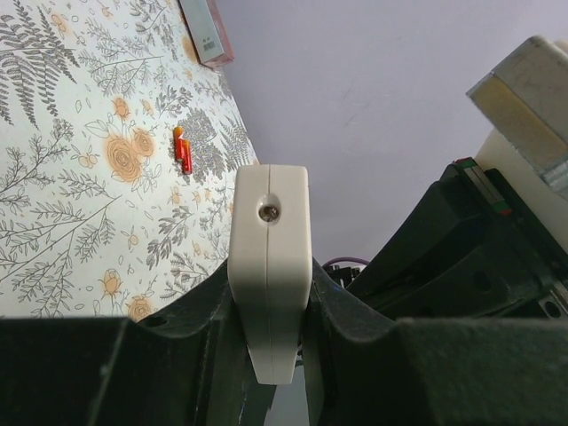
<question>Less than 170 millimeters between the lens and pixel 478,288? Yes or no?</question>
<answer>yes</answer>
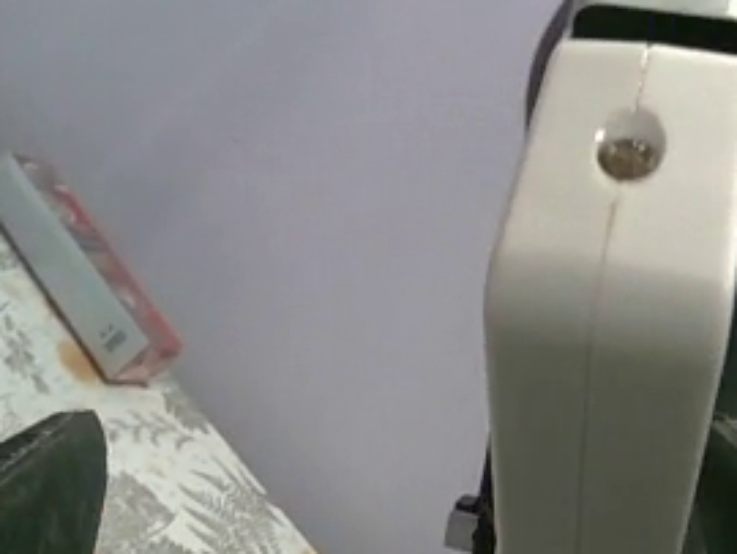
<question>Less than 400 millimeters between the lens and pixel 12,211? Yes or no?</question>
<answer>no</answer>
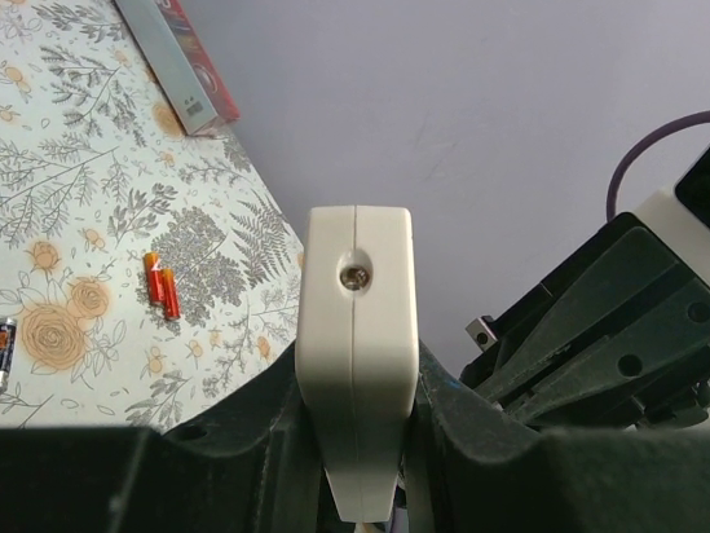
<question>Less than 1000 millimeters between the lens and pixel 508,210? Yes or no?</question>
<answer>yes</answer>
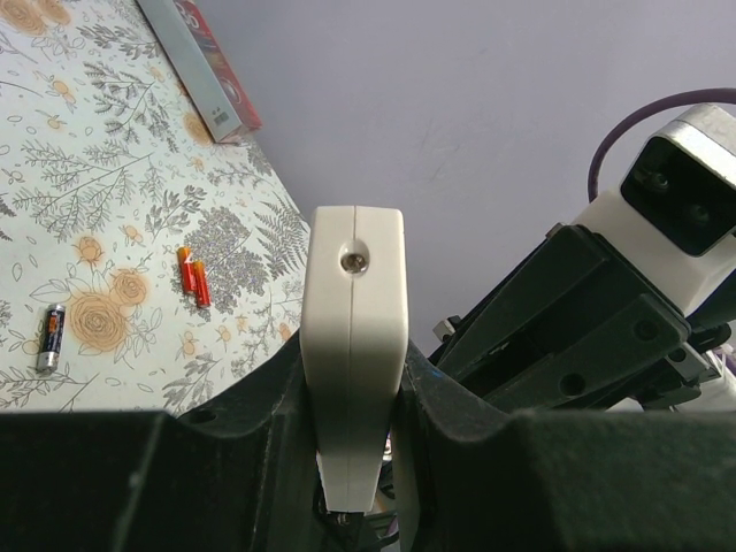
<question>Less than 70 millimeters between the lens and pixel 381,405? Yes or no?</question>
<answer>no</answer>
